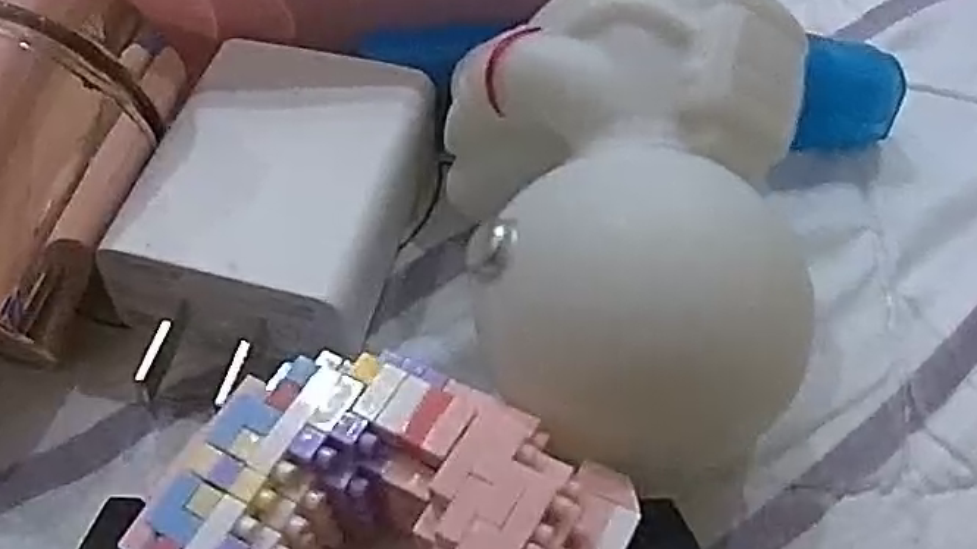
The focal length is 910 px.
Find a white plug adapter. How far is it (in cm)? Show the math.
Location: (265, 223)
Edge pixels: (154, 155), (391, 266)
Size in the image = √((391 − 154)² + (266 − 155)²) = 262 px
Actual size ≈ 4.0 cm
Distance = focal length × actual size ÷ size in the image = 910 × 4.0 ÷ 262 = 13.9 cm
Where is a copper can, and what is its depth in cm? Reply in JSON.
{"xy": [35, 91], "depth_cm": 12.4}
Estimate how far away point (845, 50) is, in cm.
15.0
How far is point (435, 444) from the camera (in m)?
0.10
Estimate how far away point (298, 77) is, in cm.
14.8
